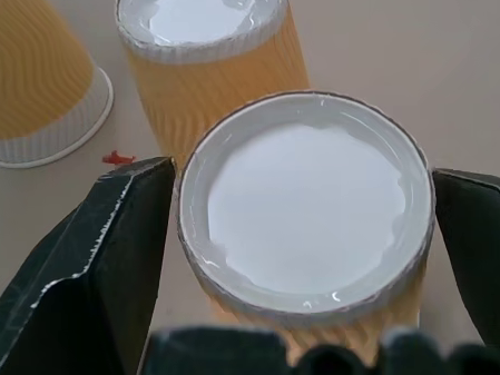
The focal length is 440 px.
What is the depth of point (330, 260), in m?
0.084
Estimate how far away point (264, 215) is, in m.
0.091
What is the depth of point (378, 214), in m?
0.089
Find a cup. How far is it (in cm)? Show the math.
Position in the image: (305, 191)
Endpoints: (178, 226), (432, 226)
Span in pixels = 432 − 178 = 254 px
True span ≈ 5.1 cm
Distance = focal length × true span / span in pixels = 440 × 5.1 / 254 = 8.8 cm
